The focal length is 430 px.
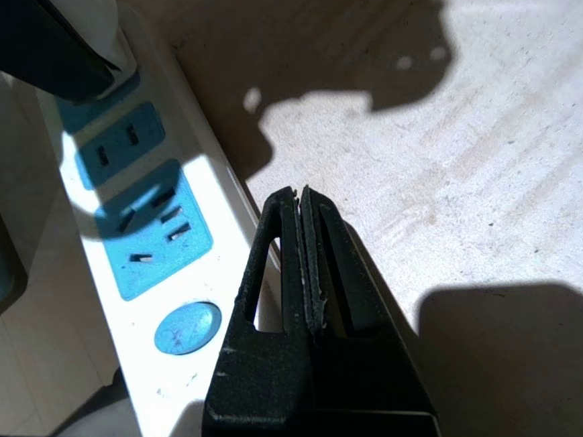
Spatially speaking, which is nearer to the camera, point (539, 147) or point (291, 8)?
point (539, 147)

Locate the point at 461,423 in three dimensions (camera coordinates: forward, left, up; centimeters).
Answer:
(12.3, -4.7, -5.8)

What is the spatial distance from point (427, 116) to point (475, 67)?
0.069 ft

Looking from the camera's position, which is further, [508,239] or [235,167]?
[235,167]

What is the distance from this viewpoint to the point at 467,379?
0.124m

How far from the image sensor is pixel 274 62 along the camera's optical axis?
0.169 metres

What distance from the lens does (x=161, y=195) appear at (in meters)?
0.138

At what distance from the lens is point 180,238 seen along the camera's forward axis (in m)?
0.133

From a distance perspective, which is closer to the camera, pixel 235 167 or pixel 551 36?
pixel 551 36

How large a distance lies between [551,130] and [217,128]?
4.52 inches

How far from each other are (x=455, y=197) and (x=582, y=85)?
0.154 feet

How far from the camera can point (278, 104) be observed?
0.539 feet

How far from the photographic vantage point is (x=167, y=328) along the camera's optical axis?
0.126 meters

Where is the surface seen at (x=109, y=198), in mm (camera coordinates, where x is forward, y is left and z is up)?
(142, 63, 7)

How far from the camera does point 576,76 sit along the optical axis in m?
0.130

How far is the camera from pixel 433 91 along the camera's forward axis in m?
0.145

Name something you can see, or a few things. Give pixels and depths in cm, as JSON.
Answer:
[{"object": "power strip", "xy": [150, 242], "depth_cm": 13.4}]
